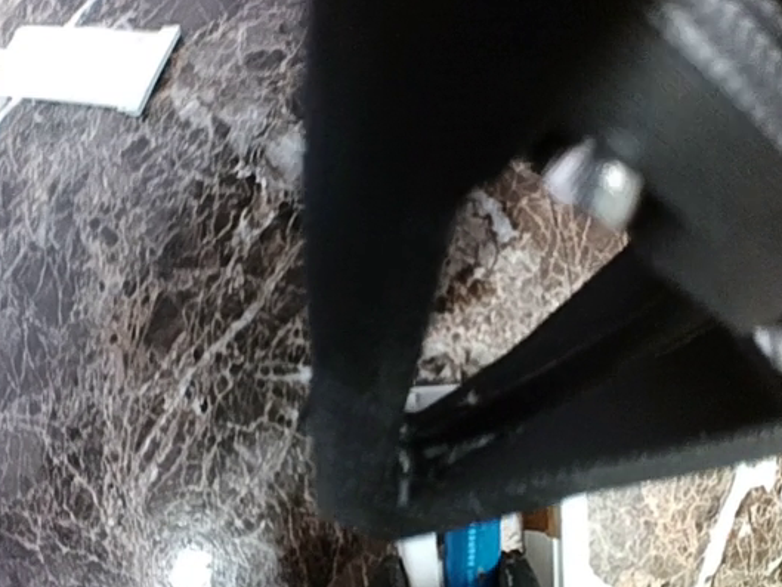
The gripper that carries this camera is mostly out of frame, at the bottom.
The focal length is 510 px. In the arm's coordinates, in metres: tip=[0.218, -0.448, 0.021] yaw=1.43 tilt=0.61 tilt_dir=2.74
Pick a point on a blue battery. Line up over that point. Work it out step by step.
Blue battery: pixel (472, 549)
Going straight down, the gripper lands at: (453, 575)
Error right in the picture ≈ 0.002 m
Error up in the picture ≈ 0.009 m
Picture right, in the arm's axes = (cos(yaw), sin(yaw)) = (cos(1.43), sin(1.43)) = (0.140, 0.990)
Picture up, in the arm's axes = (-sin(yaw), cos(yaw)) = (-0.990, 0.140)
Move = error right × picture right + error up × picture up = 0.002 × (0.140, 0.990) + 0.009 × (-0.990, 0.140) = (-0.009, 0.003) m
Goal = tip + move = (0.218, -0.448) + (-0.009, 0.003) = (0.209, -0.445) m
Distance to move = √((-0.009)² + 0.003²) = 0.009 m
Lined up before moving (within 0.02 m)? 0.009 < 0.02, so yes
